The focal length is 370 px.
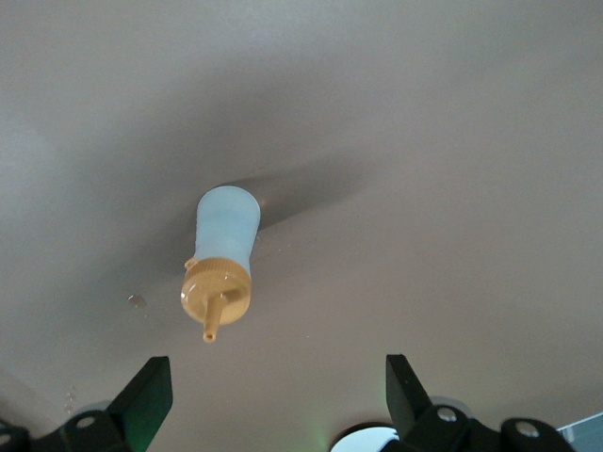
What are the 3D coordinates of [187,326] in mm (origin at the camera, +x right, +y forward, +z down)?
(-156, 484, 132)

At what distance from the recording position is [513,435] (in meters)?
0.093

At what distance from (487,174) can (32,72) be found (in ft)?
1.576

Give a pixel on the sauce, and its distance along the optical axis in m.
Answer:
(222, 260), 0.285 m

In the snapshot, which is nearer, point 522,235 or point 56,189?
point 56,189

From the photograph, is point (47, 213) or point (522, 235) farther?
point (522, 235)

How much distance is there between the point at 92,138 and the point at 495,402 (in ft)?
2.396

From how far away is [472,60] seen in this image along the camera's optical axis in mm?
365

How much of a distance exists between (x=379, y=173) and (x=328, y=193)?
2.42 inches

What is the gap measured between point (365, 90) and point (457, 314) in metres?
0.347

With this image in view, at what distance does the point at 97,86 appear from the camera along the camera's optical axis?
34.0cm

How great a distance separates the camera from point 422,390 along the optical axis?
119 mm

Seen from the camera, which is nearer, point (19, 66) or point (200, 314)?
point (200, 314)

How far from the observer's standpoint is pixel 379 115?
0.381 metres

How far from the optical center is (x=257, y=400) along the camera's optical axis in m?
0.568

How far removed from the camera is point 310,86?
0.361 metres

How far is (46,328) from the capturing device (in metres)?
0.462

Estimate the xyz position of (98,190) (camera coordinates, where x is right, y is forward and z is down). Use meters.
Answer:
(-0.220, 0.388, -0.039)
